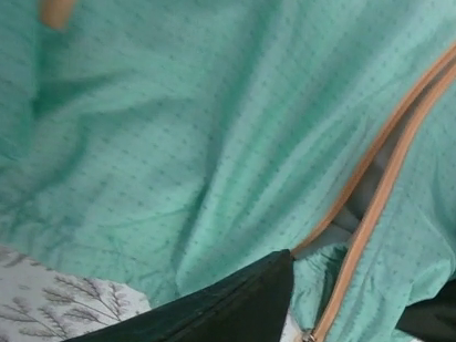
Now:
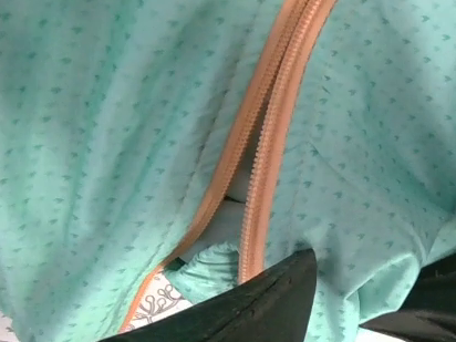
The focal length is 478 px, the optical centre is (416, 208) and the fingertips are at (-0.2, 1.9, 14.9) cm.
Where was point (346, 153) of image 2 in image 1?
[422, 200]
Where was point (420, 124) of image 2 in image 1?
out of view
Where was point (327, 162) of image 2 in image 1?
[412, 202]
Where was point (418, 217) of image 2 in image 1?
[455, 245]
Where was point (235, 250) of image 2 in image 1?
[340, 246]
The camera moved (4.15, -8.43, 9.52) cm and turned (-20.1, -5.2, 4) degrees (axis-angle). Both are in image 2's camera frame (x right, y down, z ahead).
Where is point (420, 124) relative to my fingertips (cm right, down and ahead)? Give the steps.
Match in image 1: out of view, so can't triangulate
Depth: about 17.2 cm
Right of the camera = (x - centre x) * depth / focal length = (420 - 416) * 17.2 / 478 = 0.1 cm
Down from the camera = (y - centre y) * depth / focal length = (124 - 208) * 17.2 / 478 = -3.0 cm
Offset = (right, down, depth) - fingertips = (0.1, -3.0, 17.2) - (-0.2, 1.9, 14.9) = (0.3, -4.9, 2.3) cm
Between the fingers? no
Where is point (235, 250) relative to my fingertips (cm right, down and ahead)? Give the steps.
Match in image 1: (340, 246)
Lens distortion: small
With the camera's turn undone = (340, 246) rotated by (20.1, 5.2, -4) degrees = (380, 79)
Shift in y = 79 - 250 = -171 px
Pixels from centre = 79 - 208 = -129 px
Depth = (focal length * move down - pixels from centre * move ahead) / shift = (478 * (-8.43) - (-129) * 9.52) / (-171) = (-4029.54 - (-1228.08)) / (-171) = -2801.46 / (-171) = 16.4 cm
Right of the camera = (x - centre x) * depth / focal length = (235 - 416) * 16.4 / 478 = -6.2 cm
Down from the camera = (y - centre y) * depth / focal length = (250 - 208) * 16.4 / 478 = 1.4 cm
Offset = (right, down, depth) - fingertips = (-6.2, 1.4, 16.4) - (-0.2, 1.9, 14.9) = (-6.0, -0.5, 1.5) cm
Between the fingers? no
